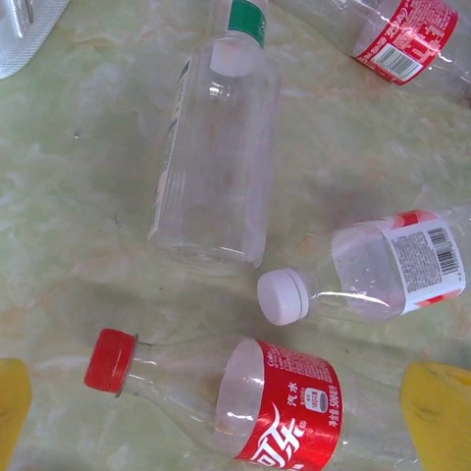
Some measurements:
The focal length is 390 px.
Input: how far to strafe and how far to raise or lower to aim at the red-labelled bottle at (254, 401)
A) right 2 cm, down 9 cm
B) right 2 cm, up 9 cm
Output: A) right 2 cm, down 9 cm
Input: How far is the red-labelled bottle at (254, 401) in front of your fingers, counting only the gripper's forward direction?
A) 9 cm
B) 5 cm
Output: B) 5 cm
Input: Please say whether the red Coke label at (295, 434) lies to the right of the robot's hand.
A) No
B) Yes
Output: B) Yes
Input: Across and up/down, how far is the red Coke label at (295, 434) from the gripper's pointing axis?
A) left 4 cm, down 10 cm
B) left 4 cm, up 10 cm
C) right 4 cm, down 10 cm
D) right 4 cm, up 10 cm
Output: C) right 4 cm, down 10 cm
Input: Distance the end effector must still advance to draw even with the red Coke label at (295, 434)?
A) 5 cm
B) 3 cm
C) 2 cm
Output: A) 5 cm
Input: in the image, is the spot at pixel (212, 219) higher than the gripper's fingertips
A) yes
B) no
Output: A) yes
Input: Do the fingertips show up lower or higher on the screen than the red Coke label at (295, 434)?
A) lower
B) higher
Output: B) higher
